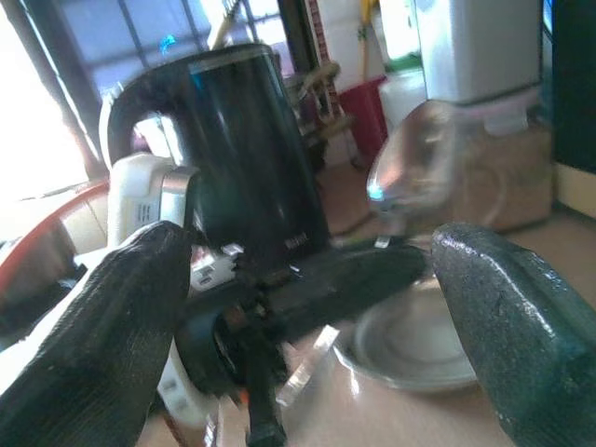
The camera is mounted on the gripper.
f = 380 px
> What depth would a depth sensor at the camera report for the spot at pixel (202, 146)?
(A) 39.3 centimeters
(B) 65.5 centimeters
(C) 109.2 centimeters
A
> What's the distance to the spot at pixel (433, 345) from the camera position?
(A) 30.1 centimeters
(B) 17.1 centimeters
A
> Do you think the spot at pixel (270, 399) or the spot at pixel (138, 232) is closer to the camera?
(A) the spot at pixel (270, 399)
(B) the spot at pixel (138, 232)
B
